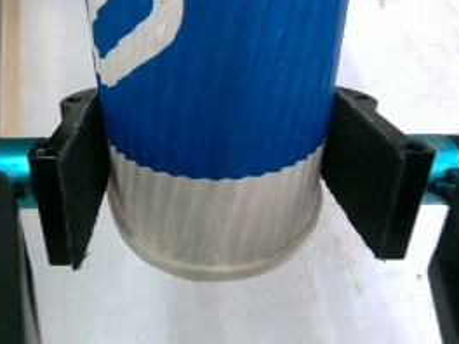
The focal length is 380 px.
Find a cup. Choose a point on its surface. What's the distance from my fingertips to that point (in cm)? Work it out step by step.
Where the fingertips would meet: pixel (214, 157), depth ~ 11.2 cm
Cup: pixel (218, 0), depth ~ 6.9 cm
Ahead = object depth - fingertip depth = 6.9 - 11.2 = -4.3 cm
Right of the fingertips ~ -0.3 cm
Down from the fingertips ~ -3.1 cm
Distance = sqrt(ahead**2 + right**2 + down**2) = sqrt((-4.3)**2 + (-0.3)**2 + (-3.1)**2) = 5.3 cm
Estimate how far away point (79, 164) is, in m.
0.084
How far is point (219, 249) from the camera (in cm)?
9.0
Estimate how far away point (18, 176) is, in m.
0.081
